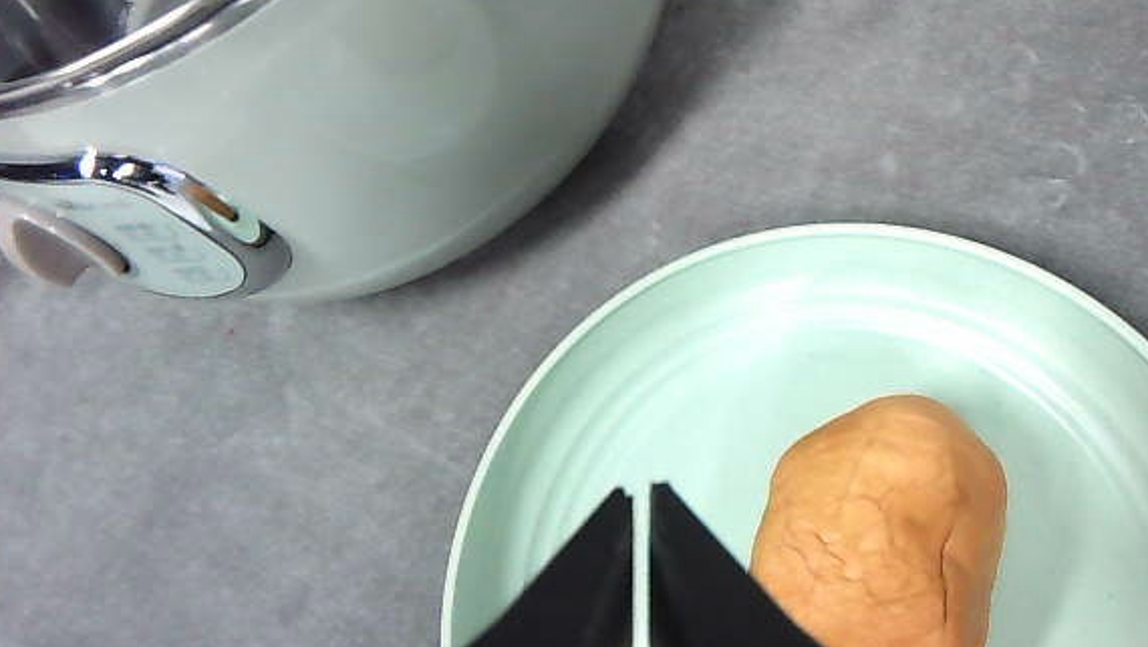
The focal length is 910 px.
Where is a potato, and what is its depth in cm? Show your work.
Position in the image: (883, 531)
Endpoints: (762, 522), (991, 586)
Size in the image = √((991 − 762)² + (586 − 522)²) = 238 px
Physical size ≈ 5.0 cm
Distance = focal length × physical size ÷ size in the image = 910 × 5.0 ÷ 238 = 19.1 cm
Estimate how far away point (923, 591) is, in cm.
18.2
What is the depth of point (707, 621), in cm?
8.7
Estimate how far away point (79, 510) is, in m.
0.338
